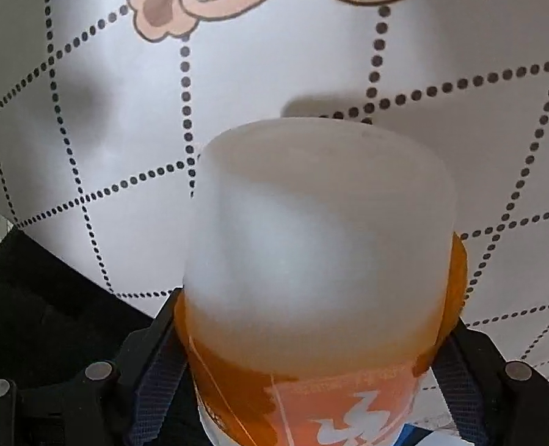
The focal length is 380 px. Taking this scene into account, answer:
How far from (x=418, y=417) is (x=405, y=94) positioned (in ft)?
0.704

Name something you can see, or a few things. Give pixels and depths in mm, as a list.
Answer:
- orange label (297,404): 81 mm

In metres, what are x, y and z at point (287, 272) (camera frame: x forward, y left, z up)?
(0.076, -0.003, -0.010)

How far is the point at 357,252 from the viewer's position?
0.074 metres

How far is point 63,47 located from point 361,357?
0.126m

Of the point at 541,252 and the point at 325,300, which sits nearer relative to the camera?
the point at 325,300

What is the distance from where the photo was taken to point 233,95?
10.1cm

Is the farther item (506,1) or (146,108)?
(146,108)

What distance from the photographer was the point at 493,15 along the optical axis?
0.070 meters

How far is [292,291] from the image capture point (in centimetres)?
7.6

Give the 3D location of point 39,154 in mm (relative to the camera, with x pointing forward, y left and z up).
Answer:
(132, 98, 26)

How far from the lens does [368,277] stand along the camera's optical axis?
0.076 m

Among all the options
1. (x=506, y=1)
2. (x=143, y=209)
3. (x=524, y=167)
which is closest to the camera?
(x=506, y=1)

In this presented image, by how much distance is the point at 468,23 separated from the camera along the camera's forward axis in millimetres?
73

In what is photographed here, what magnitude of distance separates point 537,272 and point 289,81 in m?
0.113

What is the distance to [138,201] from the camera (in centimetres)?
13.5

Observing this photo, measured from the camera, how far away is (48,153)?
0.426ft

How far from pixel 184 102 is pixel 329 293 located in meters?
0.069
